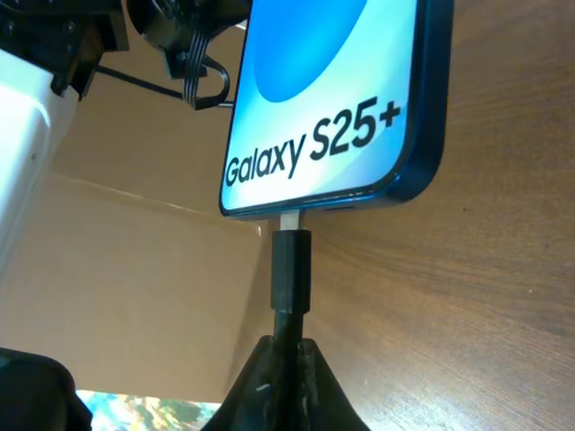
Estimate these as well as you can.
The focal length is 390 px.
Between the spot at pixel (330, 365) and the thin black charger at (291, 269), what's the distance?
0.460 m
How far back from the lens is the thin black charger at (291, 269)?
0.096 m
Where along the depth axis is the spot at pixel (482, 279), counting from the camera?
0.330 m
